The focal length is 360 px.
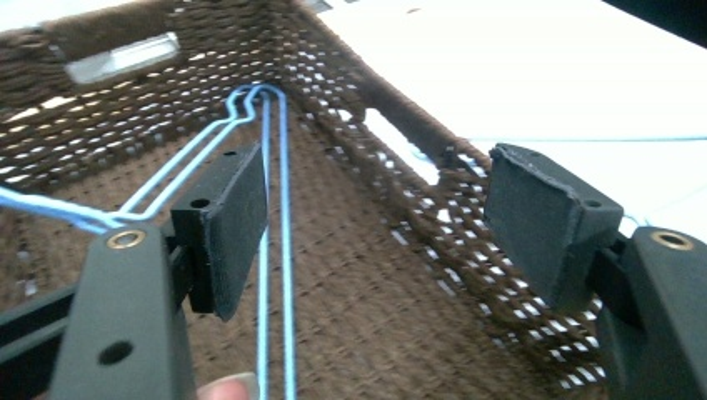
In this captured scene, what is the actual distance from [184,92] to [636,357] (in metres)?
0.360

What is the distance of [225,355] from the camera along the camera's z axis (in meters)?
0.231

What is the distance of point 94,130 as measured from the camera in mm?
301

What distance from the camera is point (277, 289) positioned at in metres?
0.260

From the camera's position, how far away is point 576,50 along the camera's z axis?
47.7cm

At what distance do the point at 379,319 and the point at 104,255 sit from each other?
20.8cm

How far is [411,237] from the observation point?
11.36 inches

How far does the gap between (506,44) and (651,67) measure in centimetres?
18.6

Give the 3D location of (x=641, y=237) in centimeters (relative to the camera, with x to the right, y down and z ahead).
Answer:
(5.8, 0.8, 7.2)

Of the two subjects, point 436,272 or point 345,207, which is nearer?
point 436,272

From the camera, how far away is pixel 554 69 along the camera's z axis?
0.451 metres

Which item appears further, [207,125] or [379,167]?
[207,125]

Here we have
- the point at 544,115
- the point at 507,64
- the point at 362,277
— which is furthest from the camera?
the point at 507,64

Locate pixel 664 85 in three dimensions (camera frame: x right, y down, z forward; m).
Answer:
(0.382, -0.140, 0.441)

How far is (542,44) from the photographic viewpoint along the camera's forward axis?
19.03 inches

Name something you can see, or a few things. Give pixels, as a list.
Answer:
- basket wall [401, 142]

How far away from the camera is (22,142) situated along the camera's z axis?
0.899ft

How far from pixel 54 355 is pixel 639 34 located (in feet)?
2.275
